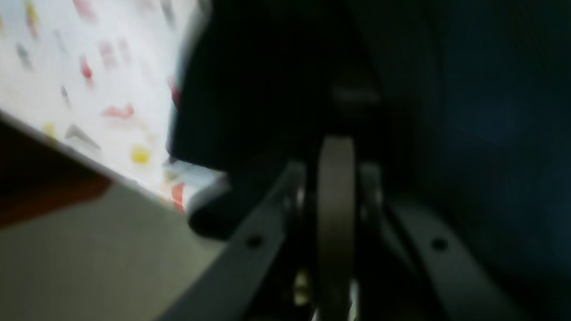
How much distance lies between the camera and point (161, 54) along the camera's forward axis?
24.3 cm

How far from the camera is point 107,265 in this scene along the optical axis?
1364 millimetres

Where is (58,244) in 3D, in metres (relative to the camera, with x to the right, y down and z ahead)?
(-0.676, 0.260, 1.427)

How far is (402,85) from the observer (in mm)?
146

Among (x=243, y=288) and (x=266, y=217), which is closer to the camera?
(x=243, y=288)

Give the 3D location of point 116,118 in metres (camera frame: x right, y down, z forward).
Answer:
(-0.090, -0.021, 0.261)

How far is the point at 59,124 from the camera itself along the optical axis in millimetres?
276

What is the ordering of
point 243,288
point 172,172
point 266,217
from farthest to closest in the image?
point 172,172 > point 266,217 > point 243,288

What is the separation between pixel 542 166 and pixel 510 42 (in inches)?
1.56

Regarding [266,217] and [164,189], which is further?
[164,189]

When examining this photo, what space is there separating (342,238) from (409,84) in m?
0.072

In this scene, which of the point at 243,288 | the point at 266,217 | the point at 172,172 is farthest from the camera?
the point at 172,172

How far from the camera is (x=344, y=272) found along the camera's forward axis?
9.3cm

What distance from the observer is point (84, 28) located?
25.7 cm

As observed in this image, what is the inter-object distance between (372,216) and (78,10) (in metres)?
0.224

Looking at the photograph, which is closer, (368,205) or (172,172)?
(368,205)

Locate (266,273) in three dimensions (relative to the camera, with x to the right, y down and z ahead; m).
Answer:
(-0.003, 0.019, 0.076)

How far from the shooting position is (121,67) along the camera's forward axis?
25.4 cm

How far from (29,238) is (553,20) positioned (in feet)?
5.320

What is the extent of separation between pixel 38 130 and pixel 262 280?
251 millimetres

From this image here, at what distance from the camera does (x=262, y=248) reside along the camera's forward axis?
0.082m

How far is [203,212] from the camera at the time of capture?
0.183 meters
